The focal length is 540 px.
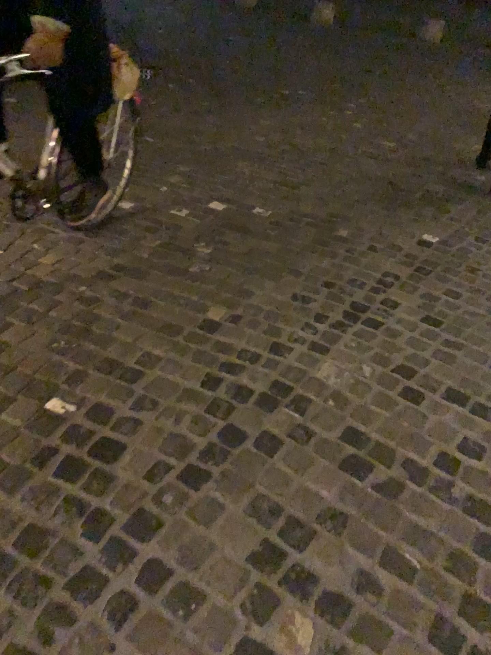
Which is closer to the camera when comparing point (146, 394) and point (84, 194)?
point (146, 394)

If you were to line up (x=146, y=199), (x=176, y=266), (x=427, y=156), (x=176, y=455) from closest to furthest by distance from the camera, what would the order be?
(x=176, y=455)
(x=176, y=266)
(x=146, y=199)
(x=427, y=156)

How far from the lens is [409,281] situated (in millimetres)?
2756

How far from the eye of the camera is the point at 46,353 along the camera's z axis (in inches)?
76.1

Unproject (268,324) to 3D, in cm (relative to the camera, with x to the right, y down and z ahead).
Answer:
(10, 2, 227)

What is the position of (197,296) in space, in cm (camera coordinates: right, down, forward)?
(-21, -10, 239)

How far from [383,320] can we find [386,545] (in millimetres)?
1166

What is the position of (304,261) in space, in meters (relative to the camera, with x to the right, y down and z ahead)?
(0.31, -0.31, 2.81)

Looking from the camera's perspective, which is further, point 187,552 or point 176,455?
point 176,455

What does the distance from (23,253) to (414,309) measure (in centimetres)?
184

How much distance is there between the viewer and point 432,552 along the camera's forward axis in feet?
4.71

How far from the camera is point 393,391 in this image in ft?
6.53

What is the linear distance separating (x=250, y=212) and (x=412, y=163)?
1931 mm

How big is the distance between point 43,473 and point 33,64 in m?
1.47

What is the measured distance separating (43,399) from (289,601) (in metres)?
0.97

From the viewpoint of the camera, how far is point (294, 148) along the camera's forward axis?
457 cm

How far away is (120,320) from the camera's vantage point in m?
2.17

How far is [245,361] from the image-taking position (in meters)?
2.05

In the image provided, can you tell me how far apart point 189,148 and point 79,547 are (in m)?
3.51

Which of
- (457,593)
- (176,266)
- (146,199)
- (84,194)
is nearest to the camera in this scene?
(457,593)

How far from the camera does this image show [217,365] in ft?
6.56

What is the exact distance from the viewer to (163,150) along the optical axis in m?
4.16

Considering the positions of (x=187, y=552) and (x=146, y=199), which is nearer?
(x=187, y=552)
